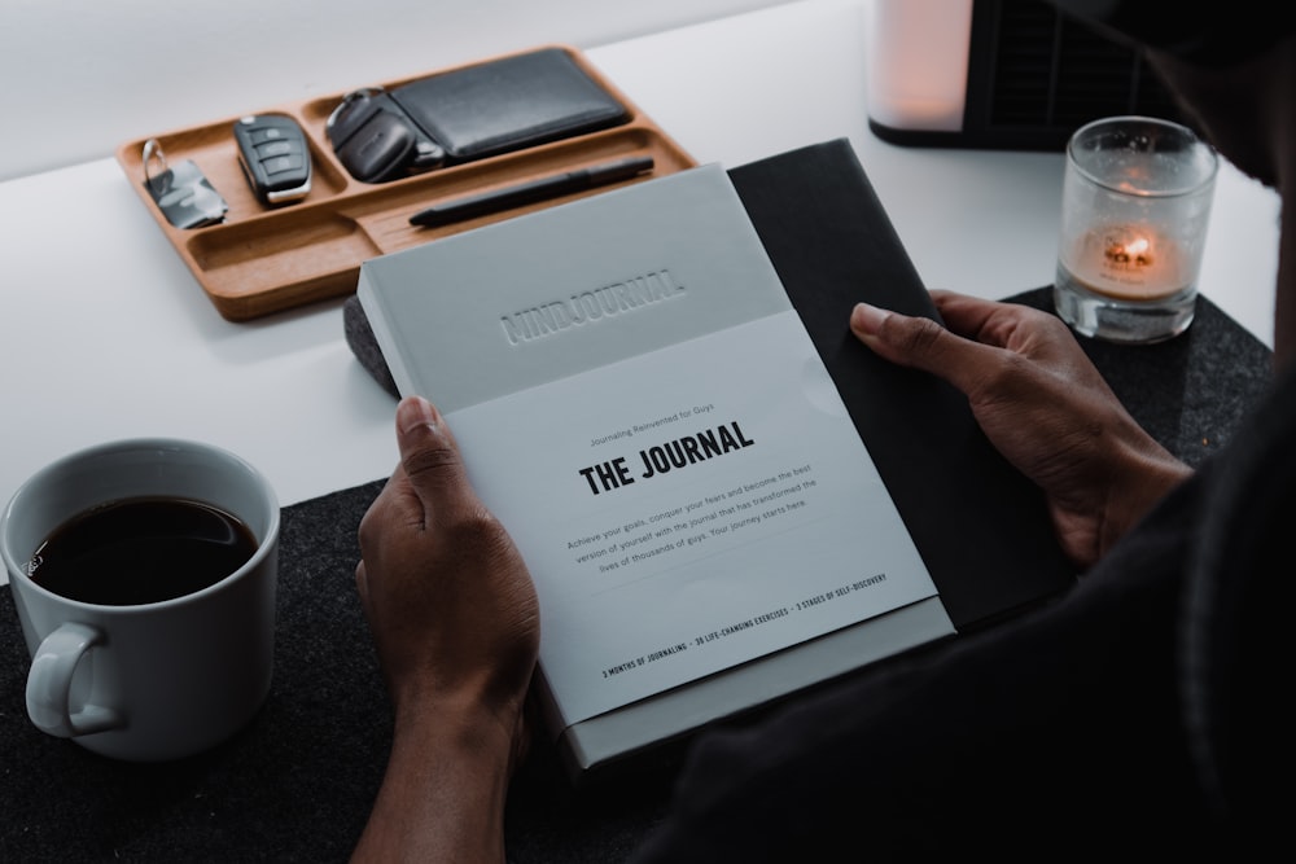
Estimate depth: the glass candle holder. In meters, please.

1.018 metres

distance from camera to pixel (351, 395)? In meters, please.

1.031 metres

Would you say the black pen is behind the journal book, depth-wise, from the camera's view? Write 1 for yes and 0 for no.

1

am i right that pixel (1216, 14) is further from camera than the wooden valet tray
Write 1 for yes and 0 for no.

0

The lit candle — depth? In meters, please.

1.025 metres

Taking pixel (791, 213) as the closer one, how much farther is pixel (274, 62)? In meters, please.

0.293 metres

